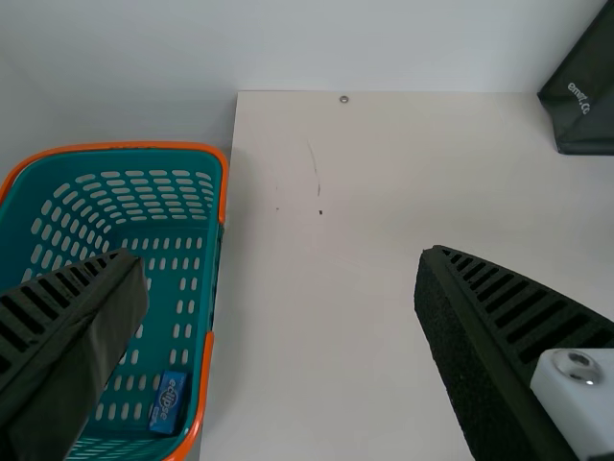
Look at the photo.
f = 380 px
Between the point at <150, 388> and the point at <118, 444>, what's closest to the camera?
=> the point at <118, 444>
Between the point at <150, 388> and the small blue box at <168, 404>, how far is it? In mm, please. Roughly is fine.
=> about 46 mm
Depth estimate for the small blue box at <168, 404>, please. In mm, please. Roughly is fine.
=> about 499 mm
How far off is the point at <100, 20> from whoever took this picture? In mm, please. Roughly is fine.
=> about 499 mm
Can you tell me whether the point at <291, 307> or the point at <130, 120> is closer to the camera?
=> the point at <291, 307>
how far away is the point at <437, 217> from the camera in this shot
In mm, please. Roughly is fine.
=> about 498 mm
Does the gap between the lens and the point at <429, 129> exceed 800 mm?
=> no
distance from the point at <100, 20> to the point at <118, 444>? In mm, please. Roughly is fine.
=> about 545 mm
